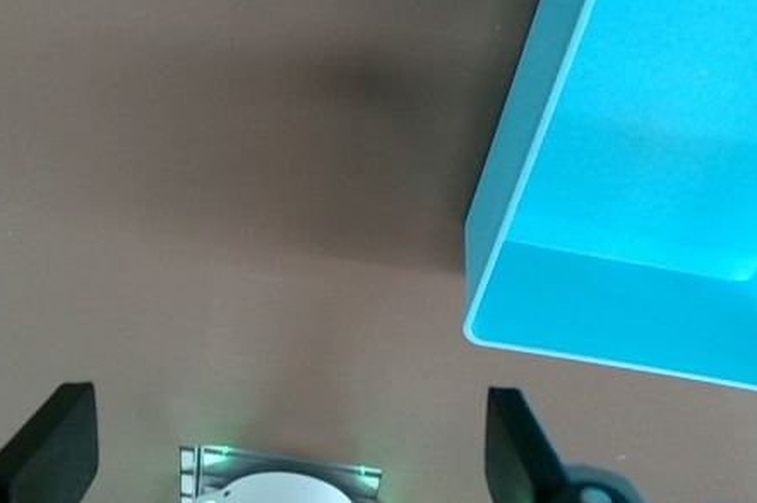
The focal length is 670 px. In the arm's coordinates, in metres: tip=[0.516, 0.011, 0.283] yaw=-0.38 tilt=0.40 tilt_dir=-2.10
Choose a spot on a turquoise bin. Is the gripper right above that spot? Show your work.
Turquoise bin: at (677, 216)
Spot straight below the gripper: (346, 35)
Error right in the image ≈ 0.232 m
Error up in the image ≈ -0.129 m
Image right, in the arm's axes = (cos(yaw), sin(yaw)) = (cos(-0.38), sin(-0.38)) = (0.929, -0.371)
Image up, in the arm's axes = (-sin(yaw), cos(yaw)) = (0.371, 0.929)
Move = error right * image right + error up * image up = 0.232 * (0.929, -0.371) + (-0.129) * (0.371, 0.929) = (0.168, -0.206) m
New position = tip + move = (0.516, 0.011) + (0.168, -0.206) = (0.684, -0.195) m
Distance to move = sqrt(0.168^2 + (-0.206)^2) = 0.266 m
Lined up (within 0.02 m)? 0.266 >= 0.02, so no
